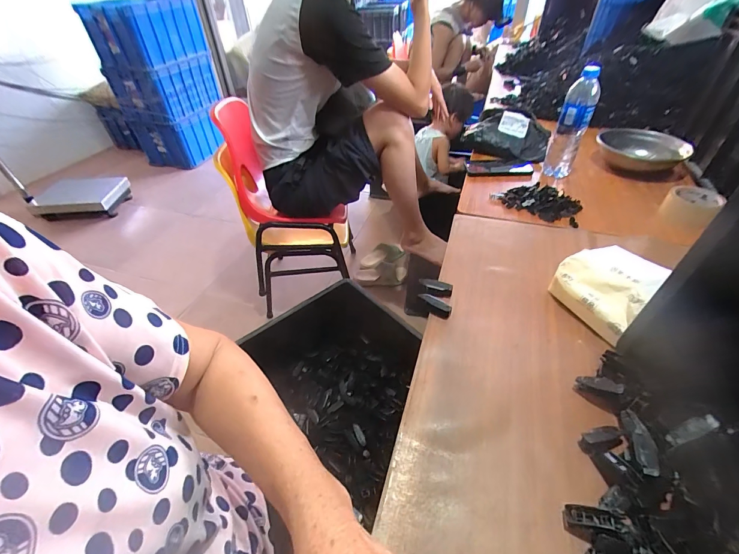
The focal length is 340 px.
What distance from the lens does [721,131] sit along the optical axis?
85.5cm

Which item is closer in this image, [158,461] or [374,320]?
[158,461]

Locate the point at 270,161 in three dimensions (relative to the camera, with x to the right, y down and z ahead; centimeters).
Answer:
(-28.4, -33.2, 96.5)

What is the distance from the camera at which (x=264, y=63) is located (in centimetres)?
82.2

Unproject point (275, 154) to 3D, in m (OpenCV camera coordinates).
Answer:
(-0.269, -0.350, 0.962)

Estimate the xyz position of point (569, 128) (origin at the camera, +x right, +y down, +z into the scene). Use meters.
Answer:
(0.490, -0.365, 0.823)

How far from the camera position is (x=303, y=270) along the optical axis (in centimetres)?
122.2

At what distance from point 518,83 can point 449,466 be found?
1.90 m

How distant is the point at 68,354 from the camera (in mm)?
205

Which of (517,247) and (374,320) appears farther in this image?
(374,320)

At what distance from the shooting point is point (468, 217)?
29.12 inches

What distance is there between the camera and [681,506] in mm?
312

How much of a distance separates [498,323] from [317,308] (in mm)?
691

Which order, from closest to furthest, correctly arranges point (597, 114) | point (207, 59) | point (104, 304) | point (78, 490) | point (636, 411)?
point (78, 490)
point (104, 304)
point (636, 411)
point (597, 114)
point (207, 59)

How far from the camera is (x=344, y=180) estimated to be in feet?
3.15

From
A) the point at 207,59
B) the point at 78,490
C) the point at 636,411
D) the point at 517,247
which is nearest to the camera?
the point at 78,490

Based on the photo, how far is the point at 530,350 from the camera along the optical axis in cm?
47.4

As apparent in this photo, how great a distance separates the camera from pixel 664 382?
1.317 ft

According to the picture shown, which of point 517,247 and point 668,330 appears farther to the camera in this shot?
point 517,247

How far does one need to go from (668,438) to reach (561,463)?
114mm

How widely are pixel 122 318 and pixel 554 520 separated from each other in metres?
0.42

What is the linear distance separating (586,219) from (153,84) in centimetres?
250.1

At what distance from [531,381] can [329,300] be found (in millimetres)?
725
